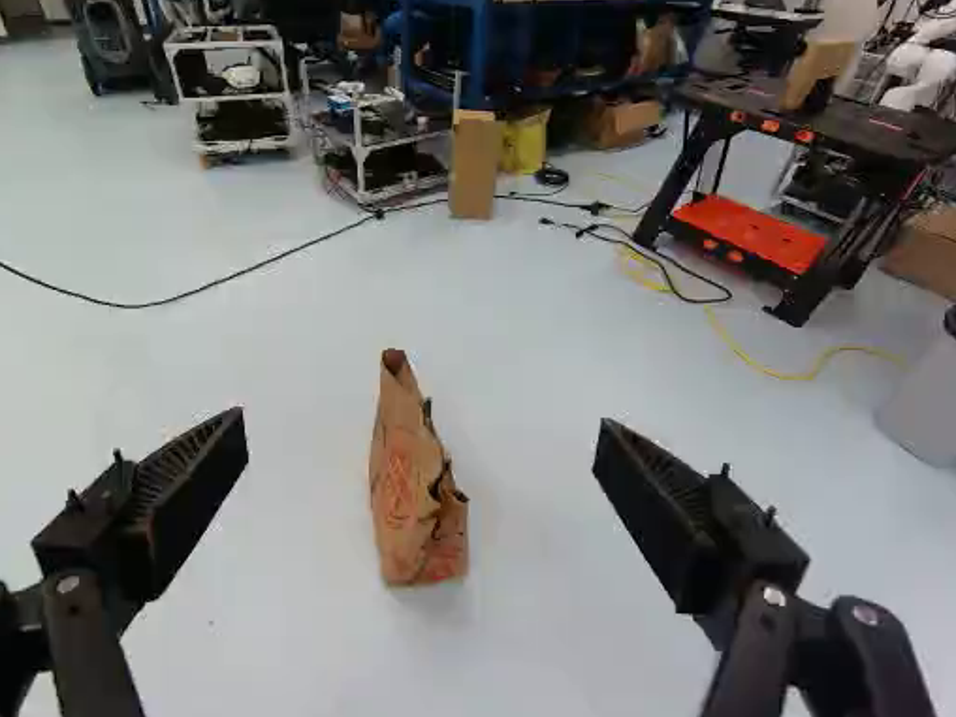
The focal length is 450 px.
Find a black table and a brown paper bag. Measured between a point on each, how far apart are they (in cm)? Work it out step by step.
Black table: pixel (889, 130), depth ~ 133.8 cm
Brown paper bag: pixel (413, 503), depth ~ 81.5 cm
Gap across the image ~ 172.4 cm
Depth gap = 133.8 - 81.5 = 52.3 cm
Straight-line distance = sqrt(gap across the image**2 + depth gap**2) = sqrt(172.4**2 + 52.3**2) = 180.2 cm
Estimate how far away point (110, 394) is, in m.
1.290
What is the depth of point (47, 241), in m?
1.905
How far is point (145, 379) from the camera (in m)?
1.336
